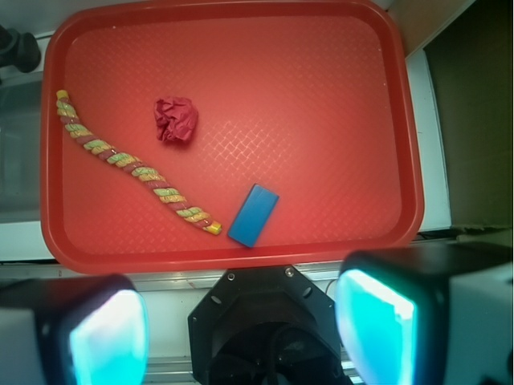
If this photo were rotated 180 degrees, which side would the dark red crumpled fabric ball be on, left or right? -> Right.
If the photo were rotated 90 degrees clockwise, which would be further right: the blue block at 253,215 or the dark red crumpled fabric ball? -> The dark red crumpled fabric ball.
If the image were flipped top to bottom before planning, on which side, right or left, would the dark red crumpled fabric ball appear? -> Left.
